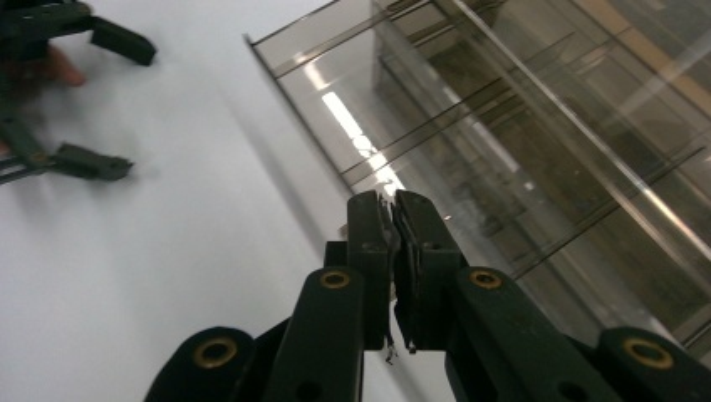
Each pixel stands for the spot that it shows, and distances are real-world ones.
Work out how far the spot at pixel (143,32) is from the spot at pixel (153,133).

93 millimeters

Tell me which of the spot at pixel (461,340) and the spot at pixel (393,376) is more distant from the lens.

The spot at pixel (393,376)

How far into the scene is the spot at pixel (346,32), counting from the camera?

191 millimeters

